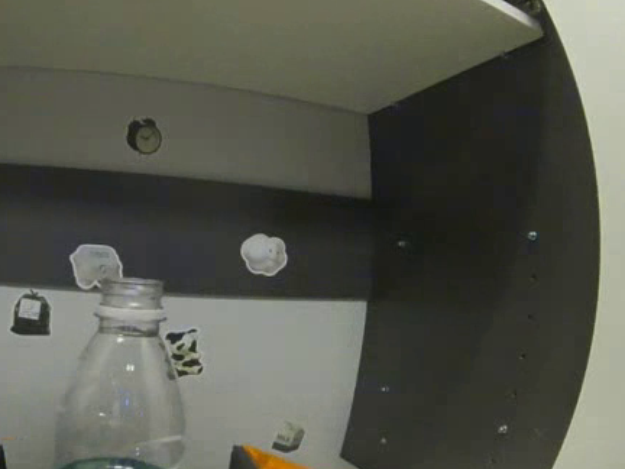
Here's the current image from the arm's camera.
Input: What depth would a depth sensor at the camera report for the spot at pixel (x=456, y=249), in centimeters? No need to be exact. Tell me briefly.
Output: It's about 41 centimetres away.
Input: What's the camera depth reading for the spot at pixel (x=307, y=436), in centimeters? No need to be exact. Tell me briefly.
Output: Its depth is about 47 centimetres.
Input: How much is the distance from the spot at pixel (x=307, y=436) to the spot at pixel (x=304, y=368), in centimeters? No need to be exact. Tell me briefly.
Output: Roughly 9 centimetres.
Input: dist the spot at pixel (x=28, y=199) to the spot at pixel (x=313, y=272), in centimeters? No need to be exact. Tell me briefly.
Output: About 29 centimetres.
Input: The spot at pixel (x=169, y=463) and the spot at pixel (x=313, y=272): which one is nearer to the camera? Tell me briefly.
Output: I'd say the spot at pixel (x=169, y=463).
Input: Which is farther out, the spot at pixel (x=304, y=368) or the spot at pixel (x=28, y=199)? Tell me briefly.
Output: The spot at pixel (x=304, y=368) sits farther back.
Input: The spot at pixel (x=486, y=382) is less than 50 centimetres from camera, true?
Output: Yes.
